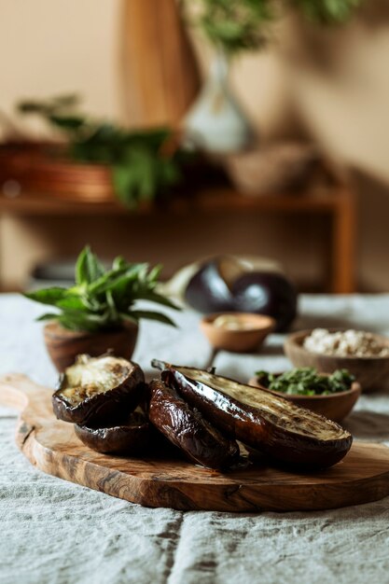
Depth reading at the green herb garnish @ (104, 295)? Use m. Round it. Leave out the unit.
1.5
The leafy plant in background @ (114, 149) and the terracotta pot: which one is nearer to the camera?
terracotta pot
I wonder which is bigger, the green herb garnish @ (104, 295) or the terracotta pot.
green herb garnish
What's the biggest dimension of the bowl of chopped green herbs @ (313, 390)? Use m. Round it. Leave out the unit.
0.1
